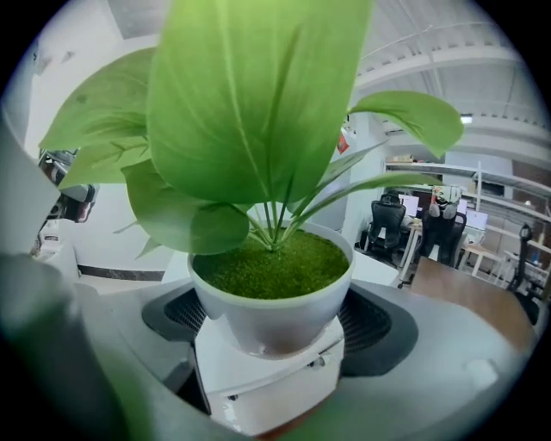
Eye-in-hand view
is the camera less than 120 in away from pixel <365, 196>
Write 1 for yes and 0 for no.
1

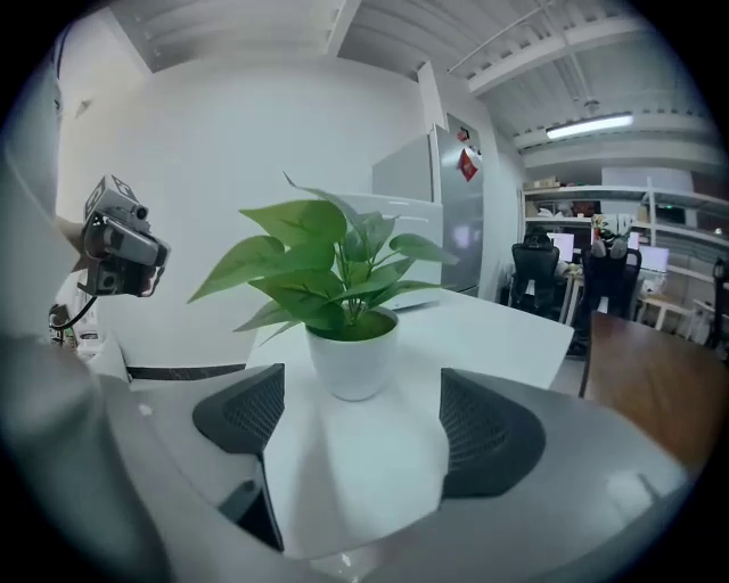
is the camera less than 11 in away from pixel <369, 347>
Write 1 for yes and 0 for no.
1

